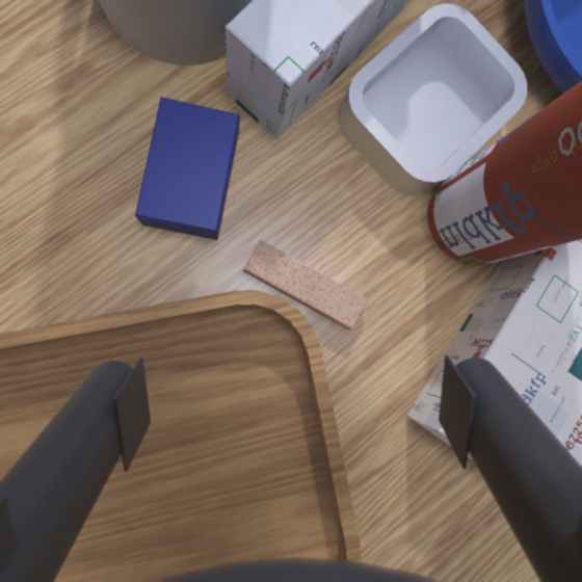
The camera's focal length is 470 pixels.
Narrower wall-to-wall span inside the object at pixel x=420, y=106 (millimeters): 56
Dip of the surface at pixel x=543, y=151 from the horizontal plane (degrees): 90
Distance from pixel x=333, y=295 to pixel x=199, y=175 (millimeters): 88
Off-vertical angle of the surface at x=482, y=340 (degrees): 0
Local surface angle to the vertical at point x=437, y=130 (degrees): 90
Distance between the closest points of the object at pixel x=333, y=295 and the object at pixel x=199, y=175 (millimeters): 19
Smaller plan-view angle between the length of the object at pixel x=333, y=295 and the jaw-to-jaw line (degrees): 29
